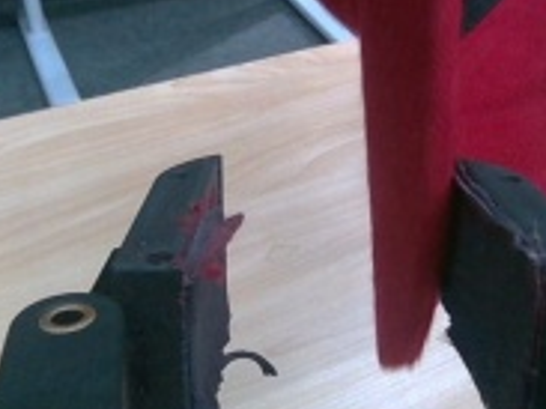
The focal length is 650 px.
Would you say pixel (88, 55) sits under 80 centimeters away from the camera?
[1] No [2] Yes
[1] No
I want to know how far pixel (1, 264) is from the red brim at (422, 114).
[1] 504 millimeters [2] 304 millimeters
[2] 304 millimeters
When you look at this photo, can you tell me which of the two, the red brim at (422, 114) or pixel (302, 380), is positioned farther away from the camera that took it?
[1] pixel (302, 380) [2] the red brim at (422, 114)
[1] pixel (302, 380)
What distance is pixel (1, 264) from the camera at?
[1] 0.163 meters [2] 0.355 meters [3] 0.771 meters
[2] 0.355 meters
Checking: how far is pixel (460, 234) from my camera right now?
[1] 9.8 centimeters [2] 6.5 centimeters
[1] 9.8 centimeters
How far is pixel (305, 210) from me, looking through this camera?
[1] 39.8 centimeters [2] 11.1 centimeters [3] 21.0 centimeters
[1] 39.8 centimeters
